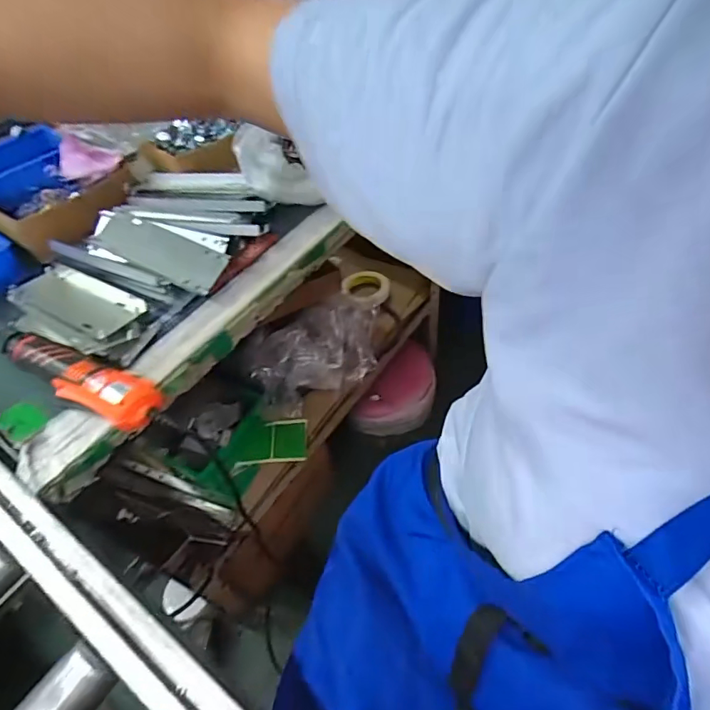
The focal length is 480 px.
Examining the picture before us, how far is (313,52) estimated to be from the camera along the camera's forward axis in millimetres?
213

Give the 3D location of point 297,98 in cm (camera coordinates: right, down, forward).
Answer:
(-2.8, -12.5, 22.9)

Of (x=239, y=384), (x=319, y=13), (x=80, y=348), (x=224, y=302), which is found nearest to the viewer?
(x=319, y=13)

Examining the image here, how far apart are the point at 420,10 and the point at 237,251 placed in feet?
1.68

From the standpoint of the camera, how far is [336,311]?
3.260 ft

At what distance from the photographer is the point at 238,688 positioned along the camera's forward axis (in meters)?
1.02

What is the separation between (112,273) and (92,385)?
0.18 metres

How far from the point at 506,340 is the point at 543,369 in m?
0.02

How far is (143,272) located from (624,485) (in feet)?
1.92

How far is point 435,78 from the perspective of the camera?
174mm

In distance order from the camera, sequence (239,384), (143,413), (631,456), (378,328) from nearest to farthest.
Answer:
(631,456)
(143,413)
(239,384)
(378,328)

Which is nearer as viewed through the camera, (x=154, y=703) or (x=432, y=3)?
(x=432, y=3)

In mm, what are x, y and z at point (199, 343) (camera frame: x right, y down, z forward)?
(-180, -14, 568)

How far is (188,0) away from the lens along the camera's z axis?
24.7 cm

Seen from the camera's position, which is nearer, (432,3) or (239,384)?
(432,3)

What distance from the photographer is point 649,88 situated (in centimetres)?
12.9

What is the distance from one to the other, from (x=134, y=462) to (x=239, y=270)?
47.6cm

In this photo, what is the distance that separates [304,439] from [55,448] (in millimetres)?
494

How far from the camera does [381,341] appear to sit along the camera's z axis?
103.6 cm

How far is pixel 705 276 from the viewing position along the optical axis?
130 millimetres

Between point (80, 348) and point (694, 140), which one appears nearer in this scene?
point (694, 140)

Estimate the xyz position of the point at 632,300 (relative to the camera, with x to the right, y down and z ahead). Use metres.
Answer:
(0.084, -0.017, 0.143)

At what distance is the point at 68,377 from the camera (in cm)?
50.4
